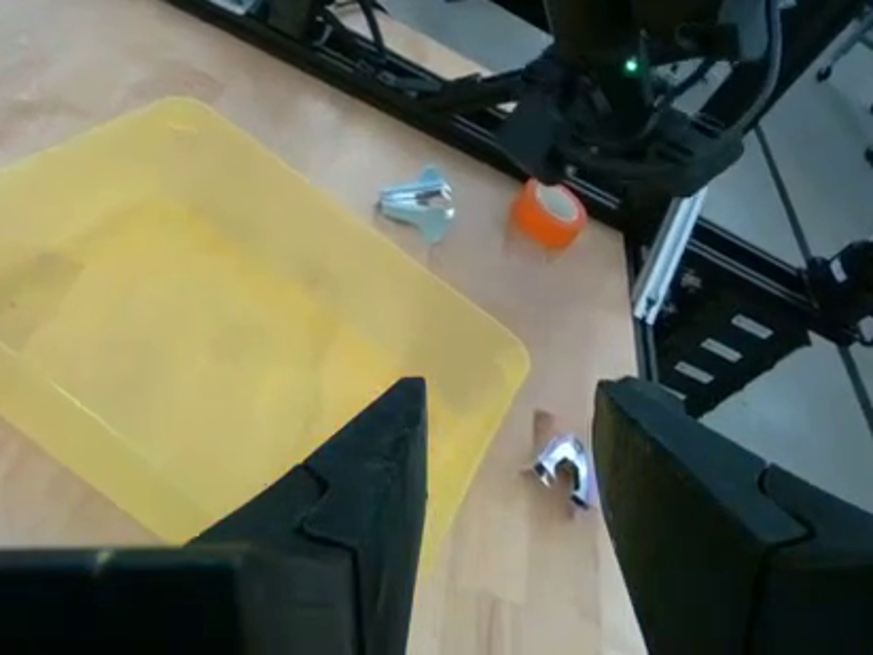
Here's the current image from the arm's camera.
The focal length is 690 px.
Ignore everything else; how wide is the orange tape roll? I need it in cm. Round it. 6 centimeters.
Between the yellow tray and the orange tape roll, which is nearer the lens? The yellow tray.
